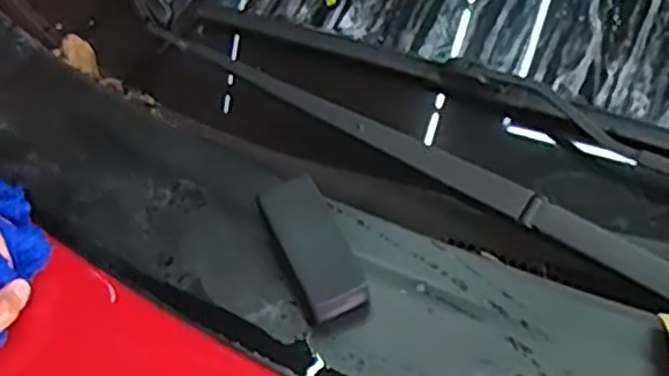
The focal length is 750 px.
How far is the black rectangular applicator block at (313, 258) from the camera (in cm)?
54.2
